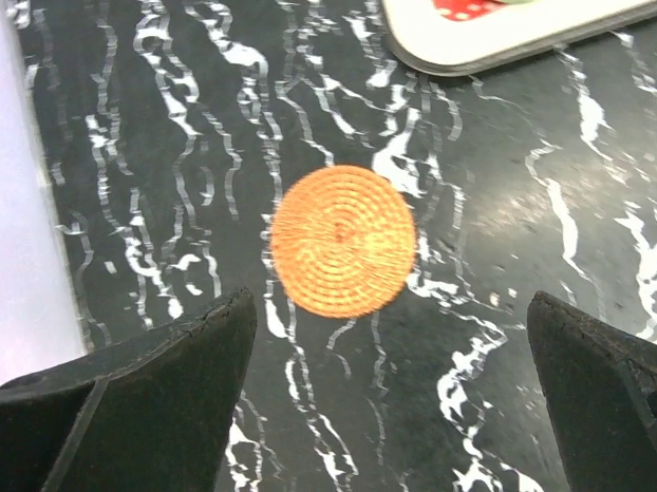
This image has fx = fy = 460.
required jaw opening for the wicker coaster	3.8 inches
